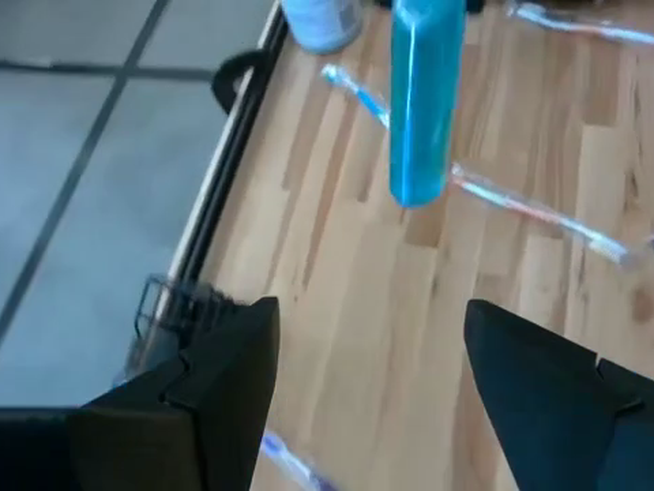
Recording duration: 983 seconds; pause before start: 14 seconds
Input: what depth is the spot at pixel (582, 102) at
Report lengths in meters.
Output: 0.507
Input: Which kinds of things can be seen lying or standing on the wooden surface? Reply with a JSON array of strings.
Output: ["toothbrushes", "blue-green bottle", "white container"]
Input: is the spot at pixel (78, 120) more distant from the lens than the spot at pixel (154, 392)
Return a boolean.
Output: True
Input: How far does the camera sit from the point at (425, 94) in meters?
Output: 0.137
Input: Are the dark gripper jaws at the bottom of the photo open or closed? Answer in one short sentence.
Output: The gripper jaws are open.
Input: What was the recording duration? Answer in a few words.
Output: 983 seconds
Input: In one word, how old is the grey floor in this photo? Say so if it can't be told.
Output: Unknown
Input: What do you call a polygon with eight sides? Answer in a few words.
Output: An octagon
